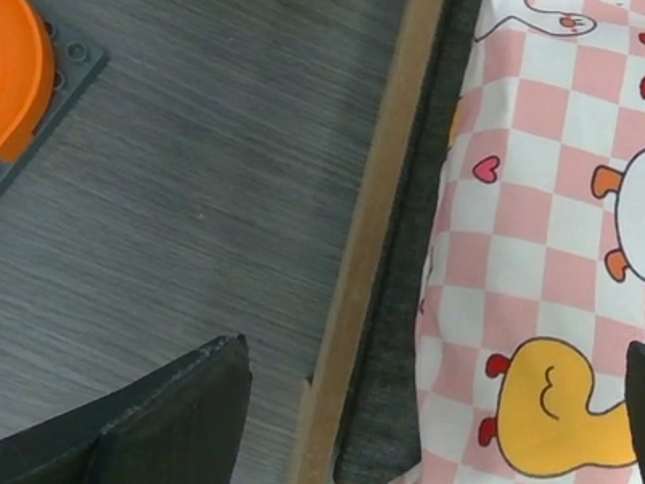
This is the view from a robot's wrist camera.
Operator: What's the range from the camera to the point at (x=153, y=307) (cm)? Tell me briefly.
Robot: The camera is separated from the point at (x=153, y=307) by 33.4 cm.
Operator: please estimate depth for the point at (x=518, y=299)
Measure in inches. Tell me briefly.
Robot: The point at (x=518, y=299) lies at roughly 7.3 in from the camera.
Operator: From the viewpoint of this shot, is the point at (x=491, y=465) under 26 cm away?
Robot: Yes
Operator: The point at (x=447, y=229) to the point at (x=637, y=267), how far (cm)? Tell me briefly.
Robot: The distance of the point at (x=447, y=229) from the point at (x=637, y=267) is about 5.6 cm.
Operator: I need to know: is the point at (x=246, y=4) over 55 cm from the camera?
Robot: No
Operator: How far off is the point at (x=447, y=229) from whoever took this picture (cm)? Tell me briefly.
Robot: The point at (x=447, y=229) sits 19.9 cm from the camera.
